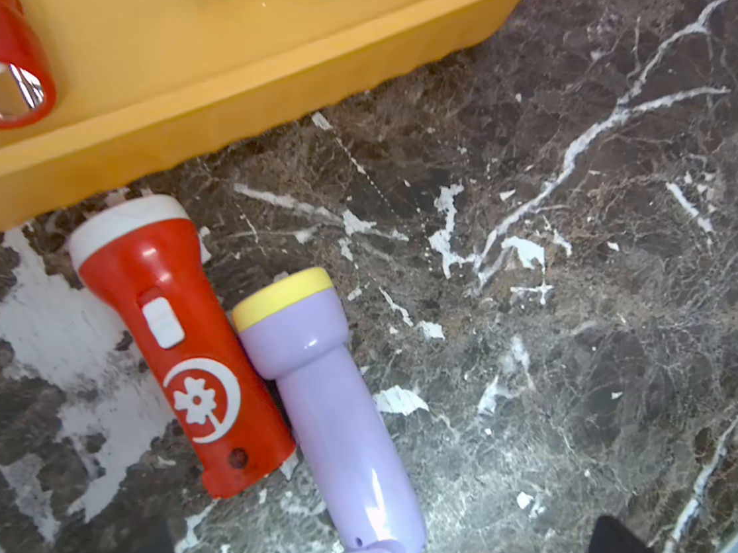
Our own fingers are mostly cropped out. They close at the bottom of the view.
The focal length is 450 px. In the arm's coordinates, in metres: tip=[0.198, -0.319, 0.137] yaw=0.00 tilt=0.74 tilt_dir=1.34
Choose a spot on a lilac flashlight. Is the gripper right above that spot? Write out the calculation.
Lilac flashlight: pixel (289, 322)
Going straight down, the gripper lands at: (335, 474)
Error right in the picture ~ -0.022 m
Error up in the picture ~ 0.056 m
Picture right, in the arm's axes = (cos(yaw), sin(yaw)) = (cos(0.00), sin(0.00)) = (1.000, 0.000)
Picture up, in the arm's axes = (-sin(yaw), cos(yaw)) = (0.000, 1.000)
Move = error right * picture right + error up * picture up = -0.022 * (1.000, 0.000) + 0.056 * (0.000, 1.000) = (-0.022, 0.056) m
New position = tip + move = (0.198, -0.319) + (-0.022, 0.056) = (0.176, -0.263) m
Distance to move = sqrt((-0.022)**2 + 0.056**2) = 0.060 m
Lined up (within 0.02 m)? 0.060 >= 0.02, so no
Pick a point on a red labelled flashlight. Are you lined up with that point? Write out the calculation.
Red labelled flashlight: pixel (135, 247)
Going straight down, the gripper lands at: (335, 474)
Error right in the picture ~ -0.081 m
Error up in the picture ~ 0.080 m
Picture right, in the arm's axes = (cos(yaw), sin(yaw)) = (cos(0.00), sin(0.00)) = (1.000, 0.000)
Picture up, in the arm's axes = (-sin(yaw), cos(yaw)) = (0.000, 1.000)
Move = error right * picture right + error up * picture up = -0.081 * (1.000, 0.000) + 0.080 * (0.000, 1.000) = (-0.081, 0.080) m
New position = tip + move = (0.198, -0.319) + (-0.081, 0.080) = (0.117, -0.239) m
Distance to move = sqrt((-0.081)**2 + 0.080**2) = 0.114 m
Lined up (within 0.02 m)? 0.114 >= 0.02, so no
